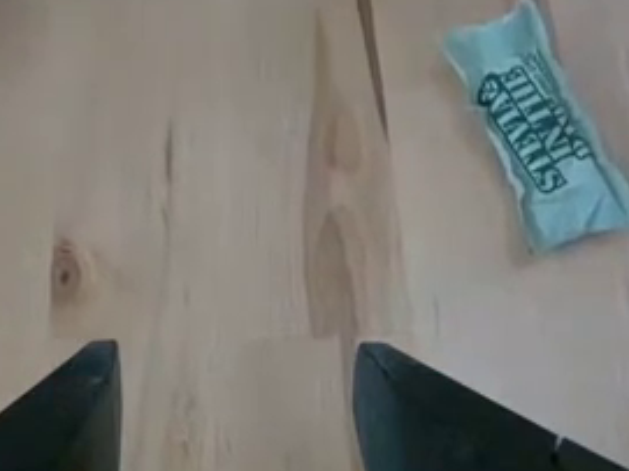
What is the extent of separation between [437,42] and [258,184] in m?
0.059

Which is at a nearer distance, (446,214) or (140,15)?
(446,214)

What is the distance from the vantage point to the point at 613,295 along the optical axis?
0.181 meters

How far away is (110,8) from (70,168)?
51 mm

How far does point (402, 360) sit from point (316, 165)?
9.6 cm

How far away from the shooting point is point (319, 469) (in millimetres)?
169

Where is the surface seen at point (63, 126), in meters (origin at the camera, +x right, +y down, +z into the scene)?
(-0.069, -0.030, 0.199)

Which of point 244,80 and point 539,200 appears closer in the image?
point 539,200

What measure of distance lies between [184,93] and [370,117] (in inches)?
1.94

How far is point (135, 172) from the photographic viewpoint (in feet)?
0.635

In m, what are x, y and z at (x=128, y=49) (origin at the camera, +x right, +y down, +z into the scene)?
(-0.052, -0.052, 0.206)

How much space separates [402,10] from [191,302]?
0.313 feet

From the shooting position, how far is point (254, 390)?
0.573 feet

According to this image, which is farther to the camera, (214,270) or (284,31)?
(284,31)

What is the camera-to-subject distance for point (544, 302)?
0.591 ft

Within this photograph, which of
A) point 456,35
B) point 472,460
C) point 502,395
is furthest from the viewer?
point 456,35

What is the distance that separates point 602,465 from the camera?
0.076 m

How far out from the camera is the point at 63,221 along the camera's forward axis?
0.622 feet

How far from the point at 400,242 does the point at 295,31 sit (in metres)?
0.065

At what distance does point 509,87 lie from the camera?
0.188 m

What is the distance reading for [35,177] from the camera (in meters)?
0.194

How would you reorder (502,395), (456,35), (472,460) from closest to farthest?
(472,460), (502,395), (456,35)

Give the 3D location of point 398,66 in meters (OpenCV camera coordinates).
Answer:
(0.020, -0.044, 0.201)
